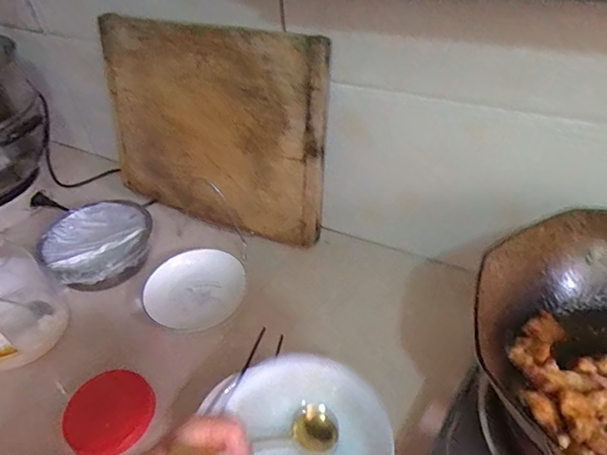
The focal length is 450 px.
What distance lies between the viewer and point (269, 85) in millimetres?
673

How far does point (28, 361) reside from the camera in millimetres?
736

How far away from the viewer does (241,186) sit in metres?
0.779

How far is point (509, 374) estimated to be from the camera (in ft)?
1.582

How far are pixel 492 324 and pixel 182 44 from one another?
1.979 feet

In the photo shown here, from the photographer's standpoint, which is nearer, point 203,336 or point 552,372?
point 552,372

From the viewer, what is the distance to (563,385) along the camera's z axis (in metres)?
0.423

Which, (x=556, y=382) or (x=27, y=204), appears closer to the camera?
(x=556, y=382)

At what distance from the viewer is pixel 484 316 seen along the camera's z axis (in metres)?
0.486

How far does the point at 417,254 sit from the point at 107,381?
1.730 ft

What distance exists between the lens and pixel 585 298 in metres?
0.511

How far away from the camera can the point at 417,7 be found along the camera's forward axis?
0.655 metres

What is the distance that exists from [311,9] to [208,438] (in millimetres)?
557

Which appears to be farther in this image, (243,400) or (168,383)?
(168,383)

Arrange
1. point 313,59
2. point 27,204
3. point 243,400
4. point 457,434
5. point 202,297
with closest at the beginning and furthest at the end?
point 243,400
point 457,434
point 313,59
point 202,297
point 27,204

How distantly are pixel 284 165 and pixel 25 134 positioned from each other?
1.718 ft

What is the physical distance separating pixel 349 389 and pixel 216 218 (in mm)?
532

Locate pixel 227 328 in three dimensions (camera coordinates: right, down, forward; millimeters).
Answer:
(-123, 163, 719)

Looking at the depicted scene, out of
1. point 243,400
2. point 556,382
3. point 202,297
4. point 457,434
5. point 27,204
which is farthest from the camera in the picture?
point 27,204

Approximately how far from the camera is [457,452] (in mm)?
485

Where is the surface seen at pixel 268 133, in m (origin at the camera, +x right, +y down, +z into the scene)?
(-0.054, -0.146, 0.697)

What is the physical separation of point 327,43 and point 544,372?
1.552 ft

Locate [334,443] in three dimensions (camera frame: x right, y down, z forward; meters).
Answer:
(0.027, 0.187, 0.386)
